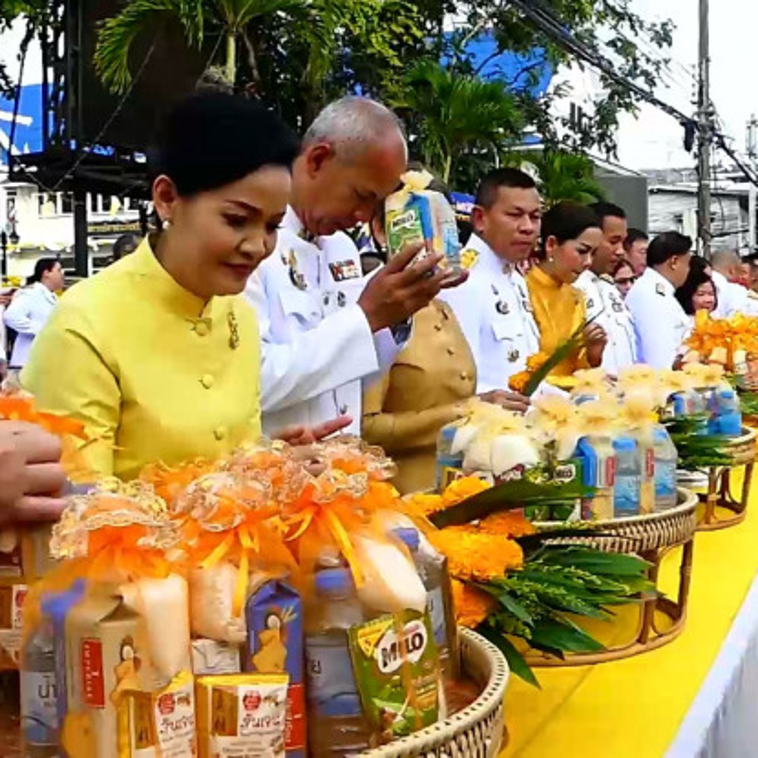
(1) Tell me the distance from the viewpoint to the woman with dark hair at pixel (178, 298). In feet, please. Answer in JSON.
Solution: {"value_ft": 6.2}
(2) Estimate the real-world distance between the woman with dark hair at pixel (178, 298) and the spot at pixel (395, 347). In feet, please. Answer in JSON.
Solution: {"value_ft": 2.4}
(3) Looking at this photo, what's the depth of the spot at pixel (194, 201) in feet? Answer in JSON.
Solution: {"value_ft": 6.1}
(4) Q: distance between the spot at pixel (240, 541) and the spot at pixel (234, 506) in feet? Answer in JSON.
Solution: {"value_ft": 0.1}
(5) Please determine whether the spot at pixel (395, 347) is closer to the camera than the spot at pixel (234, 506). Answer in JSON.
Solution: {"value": false}
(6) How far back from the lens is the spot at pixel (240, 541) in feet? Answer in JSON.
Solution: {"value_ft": 4.4}
